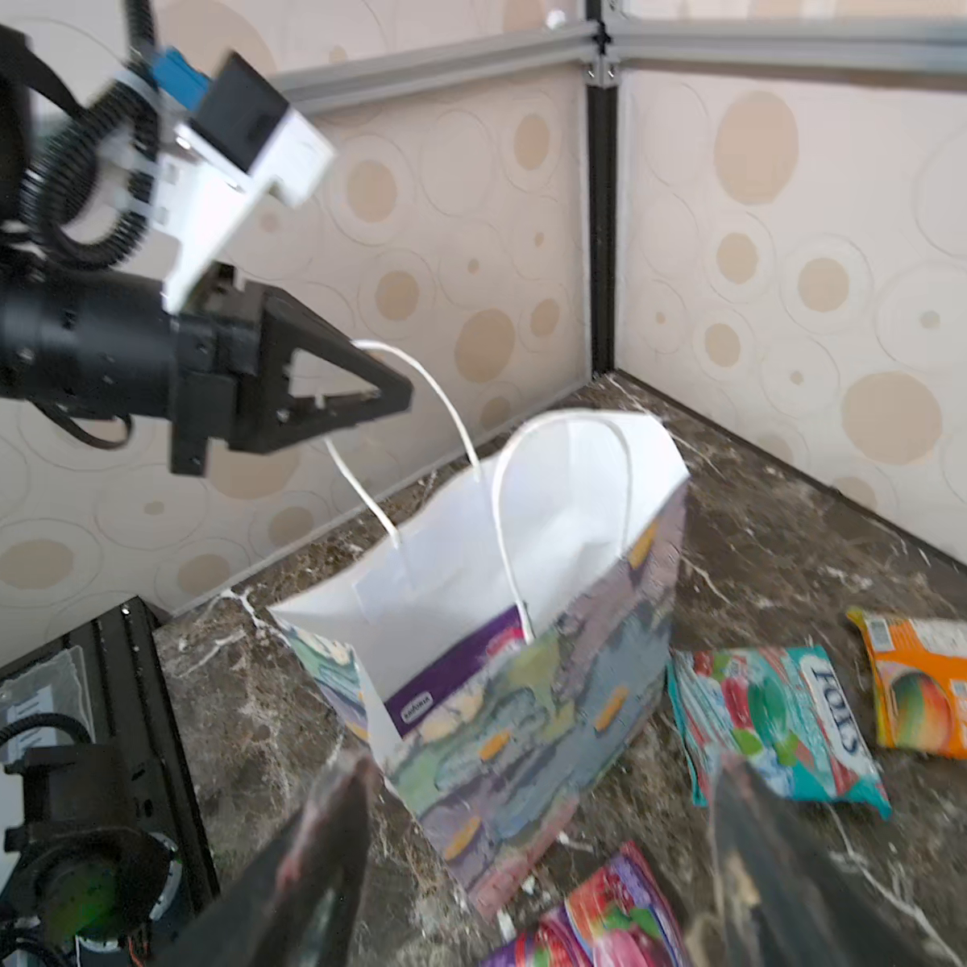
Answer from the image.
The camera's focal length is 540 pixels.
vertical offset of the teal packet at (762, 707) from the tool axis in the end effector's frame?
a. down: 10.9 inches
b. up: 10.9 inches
a
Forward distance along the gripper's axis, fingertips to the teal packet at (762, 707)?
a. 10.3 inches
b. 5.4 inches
a
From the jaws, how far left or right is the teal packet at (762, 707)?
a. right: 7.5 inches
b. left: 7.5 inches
a
